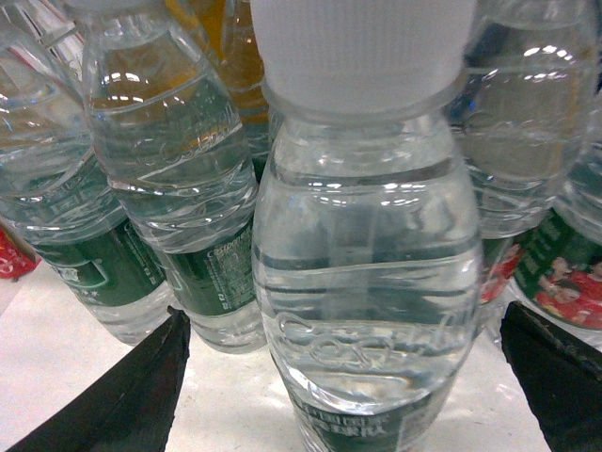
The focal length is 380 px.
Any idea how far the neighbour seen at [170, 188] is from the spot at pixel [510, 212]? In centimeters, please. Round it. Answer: 14
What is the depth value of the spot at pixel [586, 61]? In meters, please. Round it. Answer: 0.12
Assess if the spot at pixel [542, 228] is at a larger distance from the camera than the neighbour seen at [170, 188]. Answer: Yes
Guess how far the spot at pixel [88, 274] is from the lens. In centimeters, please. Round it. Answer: 19
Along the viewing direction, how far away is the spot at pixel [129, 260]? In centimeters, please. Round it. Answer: 20
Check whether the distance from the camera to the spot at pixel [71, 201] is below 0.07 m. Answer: No
